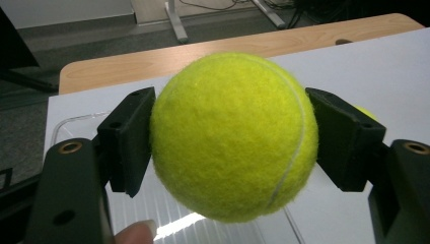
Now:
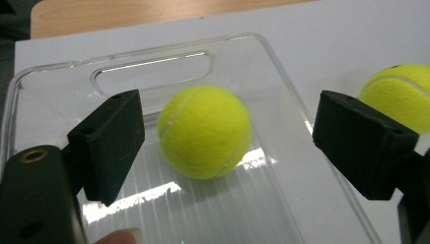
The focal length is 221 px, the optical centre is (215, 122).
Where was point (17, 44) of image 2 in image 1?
[50, 99]
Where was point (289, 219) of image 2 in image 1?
[256, 229]
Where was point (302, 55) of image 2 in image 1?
hidden
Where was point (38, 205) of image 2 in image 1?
on the gripper
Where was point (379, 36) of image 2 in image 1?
[336, 80]
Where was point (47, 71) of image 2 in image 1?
[77, 121]
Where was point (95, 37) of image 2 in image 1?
[108, 91]
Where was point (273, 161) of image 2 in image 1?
hidden
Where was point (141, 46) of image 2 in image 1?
hidden
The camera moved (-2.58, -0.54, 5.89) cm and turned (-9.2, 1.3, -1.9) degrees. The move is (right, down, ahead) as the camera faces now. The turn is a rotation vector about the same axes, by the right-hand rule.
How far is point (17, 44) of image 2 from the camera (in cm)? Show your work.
Same point in image 1: (50, 99)
Lens distortion: small
With the camera's turn undone = (50, 99) rotated by (9.2, -1.3, 1.9) degrees = (38, 56)
Shift in x = 38 − 17 = 21 px
Pixels from centre = 38 − 215 = -177 px
Depth = (focal length × move right − pixels from centre × move ahead) / shift = (221 × (-2.58) − (-177) × 5.89) / 21 = (-570.18 − (-1042.53)) / 21 = 472.35 / 21 = 22.5 cm
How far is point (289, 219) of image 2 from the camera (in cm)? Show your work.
Same point in image 1: (256, 229)
Lens distortion: small
With the camera's turn undone = (256, 229) rotated by (9.2, -1.3, 1.9) degrees = (246, 189)
Shift in x = 246 − 289 = -43 px
Pixels from centre = 246 − 215 = 31 px
Depth = (focal length × move right − pixels from centre × move ahead) / shift = (221 × (-2.58) − 31 × 5.89) / (-43) = (-570.18 − 182.59) / (-43) = -752.77 / (-43) = 17.5 cm
